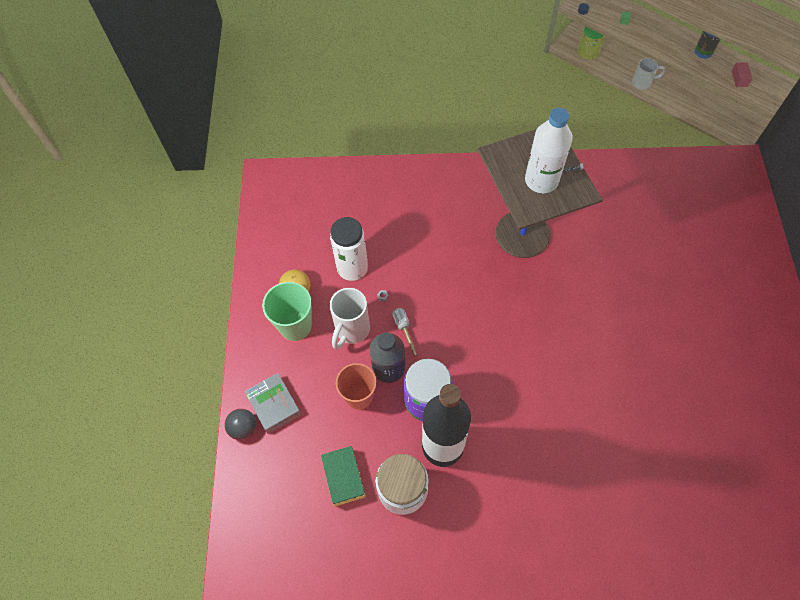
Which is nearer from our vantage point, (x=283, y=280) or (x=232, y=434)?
(x=232, y=434)

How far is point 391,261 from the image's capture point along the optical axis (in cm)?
145.1

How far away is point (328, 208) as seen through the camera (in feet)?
4.955

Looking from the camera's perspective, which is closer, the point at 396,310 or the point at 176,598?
the point at 396,310

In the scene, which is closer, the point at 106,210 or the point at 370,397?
the point at 370,397

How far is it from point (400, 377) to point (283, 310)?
0.264m

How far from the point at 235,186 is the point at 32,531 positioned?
1.201 metres

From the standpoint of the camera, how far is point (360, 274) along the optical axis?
1415 millimetres

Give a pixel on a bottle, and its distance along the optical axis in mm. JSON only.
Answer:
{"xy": [549, 152], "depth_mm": 1156}

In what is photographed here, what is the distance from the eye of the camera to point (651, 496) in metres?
1.236

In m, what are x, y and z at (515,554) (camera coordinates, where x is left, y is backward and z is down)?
(-0.196, -1.199, 0.432)

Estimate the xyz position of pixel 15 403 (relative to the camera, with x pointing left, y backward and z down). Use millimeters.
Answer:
(1127, -2072, 303)

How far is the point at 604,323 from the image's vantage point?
138.1 centimetres

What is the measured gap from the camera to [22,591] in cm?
184.7

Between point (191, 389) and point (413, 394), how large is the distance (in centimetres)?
108.7

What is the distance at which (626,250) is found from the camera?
145.1 cm

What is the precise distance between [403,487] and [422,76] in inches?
71.70

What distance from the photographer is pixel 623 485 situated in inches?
49.04
